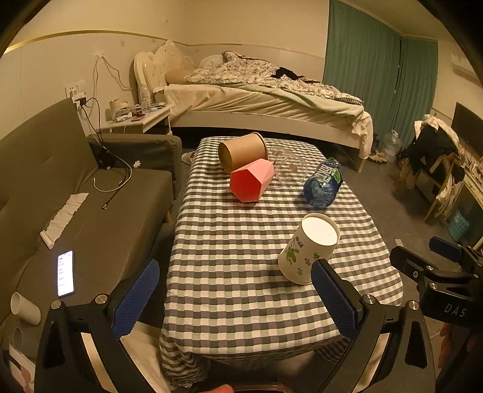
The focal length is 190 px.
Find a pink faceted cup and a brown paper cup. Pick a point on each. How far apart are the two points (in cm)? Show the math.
Pink faceted cup: at (252, 180), depth: about 31.6 cm
Brown paper cup: at (243, 150), depth: about 37.7 cm
Difference across the image: about 7.3 cm
Depth difference = 37.7 - 31.6 = 6.1 cm
Straight-line distance = sqrt(difference across the image^2 + depth difference^2) = sqrt(7.3^2 + 6.1^2) = 9.5 cm
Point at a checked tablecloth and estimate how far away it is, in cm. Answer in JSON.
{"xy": [241, 272], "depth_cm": 24.2}
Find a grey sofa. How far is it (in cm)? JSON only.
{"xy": [118, 222], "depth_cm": 55.4}
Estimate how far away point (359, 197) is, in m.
1.233
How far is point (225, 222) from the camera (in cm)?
31.0
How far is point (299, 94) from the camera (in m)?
1.195
